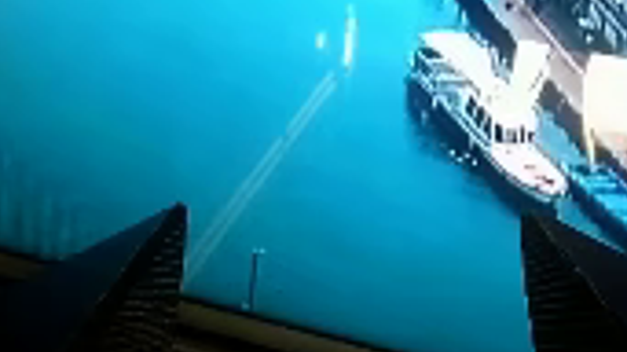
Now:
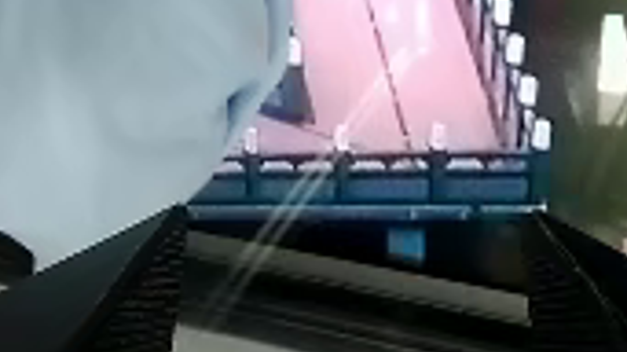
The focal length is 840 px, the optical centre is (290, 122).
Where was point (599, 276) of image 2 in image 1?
on the gripper
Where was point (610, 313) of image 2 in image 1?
on the gripper
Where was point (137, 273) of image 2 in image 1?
on the gripper
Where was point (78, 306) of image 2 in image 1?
on the gripper
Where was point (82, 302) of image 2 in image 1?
on the gripper
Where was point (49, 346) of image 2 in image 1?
on the gripper
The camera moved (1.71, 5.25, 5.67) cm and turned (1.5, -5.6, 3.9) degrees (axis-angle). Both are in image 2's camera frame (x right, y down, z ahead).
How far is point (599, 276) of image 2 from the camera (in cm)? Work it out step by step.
In image 1: it moves with the camera, so can't triangulate
Depth by eye ≈ 14.1 cm
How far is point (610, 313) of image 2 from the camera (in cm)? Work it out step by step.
In image 1: it moves with the camera, so can't triangulate
Depth by eye ≈ 13.7 cm
